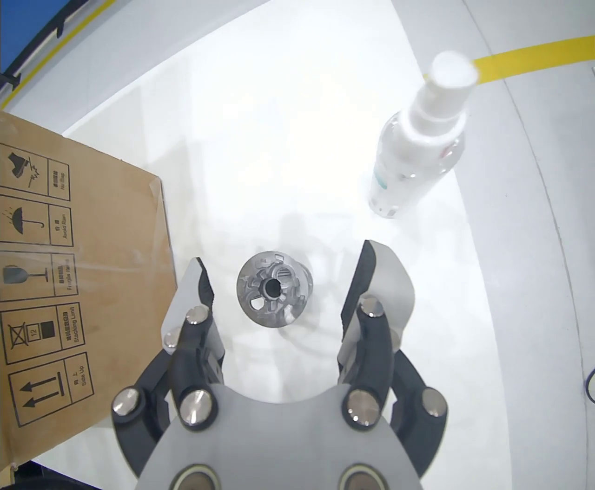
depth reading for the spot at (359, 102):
21 centimeters.
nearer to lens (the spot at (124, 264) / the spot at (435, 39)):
The spot at (124, 264).
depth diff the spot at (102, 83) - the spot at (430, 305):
106 centimeters.
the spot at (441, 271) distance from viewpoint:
19 centimeters.
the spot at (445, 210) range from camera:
19 centimeters.
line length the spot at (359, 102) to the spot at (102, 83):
179 centimeters.
